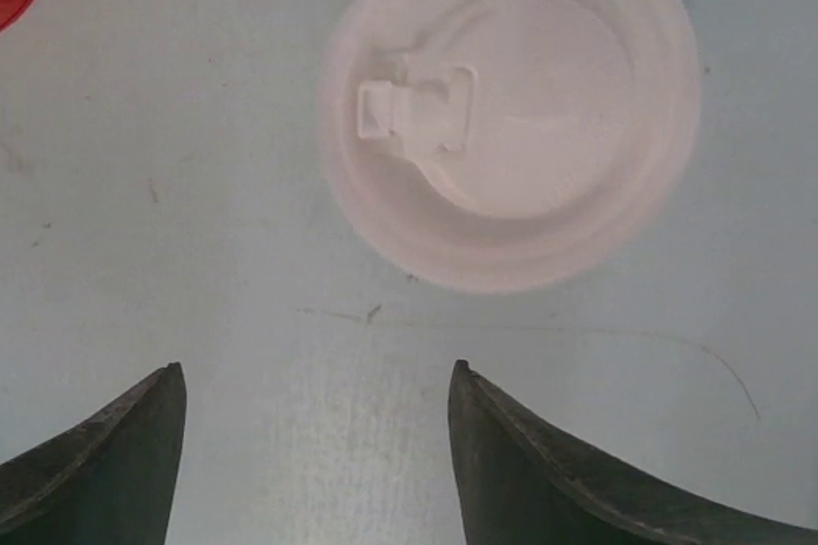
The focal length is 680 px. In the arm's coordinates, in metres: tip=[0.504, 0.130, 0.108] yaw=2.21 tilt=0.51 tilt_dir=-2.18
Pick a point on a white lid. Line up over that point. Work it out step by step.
White lid: at (512, 102)
Spot straight below the gripper: (363, 245)
Error right in the picture: about 0.042 m
Error up in the picture: about 0.053 m
Picture right, in the arm's axes = (cos(yaw), sin(yaw)) = (cos(2.21), sin(2.21)) = (-0.597, 0.803)
Picture up, in the arm's axes = (-sin(yaw), cos(yaw)) = (-0.803, -0.597)
Move = error right * picture right + error up * picture up = 0.042 * (-0.597, 0.803) + 0.053 * (-0.803, -0.597) = (-0.068, 0.002) m
Target = tip + move = (0.504, 0.130) + (-0.068, 0.002) = (0.436, 0.132) m
Distance to move = sqrt((-0.068)^2 + 0.002^2) = 0.068 m
Lined up before the move (within 0.02 m)? 0.068 >= 0.02, so no
